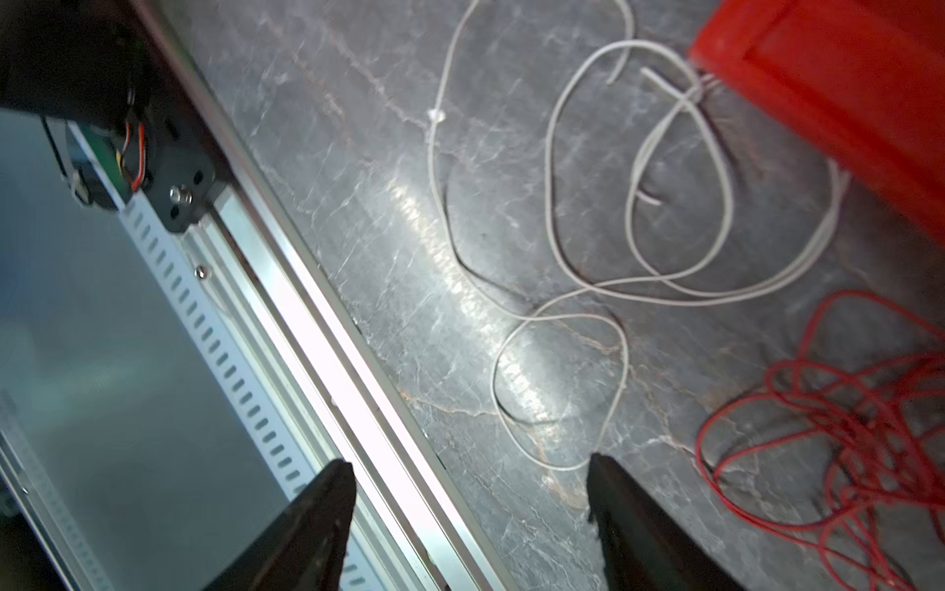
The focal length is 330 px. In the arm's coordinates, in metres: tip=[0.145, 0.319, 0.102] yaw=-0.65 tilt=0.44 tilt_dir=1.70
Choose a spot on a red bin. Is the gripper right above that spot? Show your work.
Red bin: at (844, 102)
Spot straight below the gripper: (521, 362)
Offset right in the image ≈ 0.099 m
Offset up in the image ≈ 0.101 m
Image right, in the arm's axes = (cos(yaw), sin(yaw)) = (cos(-0.65), sin(-0.65)) = (0.796, -0.605)
Image up, in the arm's axes = (-sin(yaw), cos(yaw)) = (0.605, 0.796)
Move = offset right × image right + offset up × image up = 0.099 × (0.796, -0.605) + 0.101 × (0.605, 0.796) = (0.140, 0.021) m
Target = tip + move = (0.145, 0.319) + (0.140, 0.021) = (0.285, 0.340) m
Distance to move = √(0.140² + 0.021²) = 0.142 m
Lined up (within 0.02 m)? 0.142 ≥ 0.02, so no
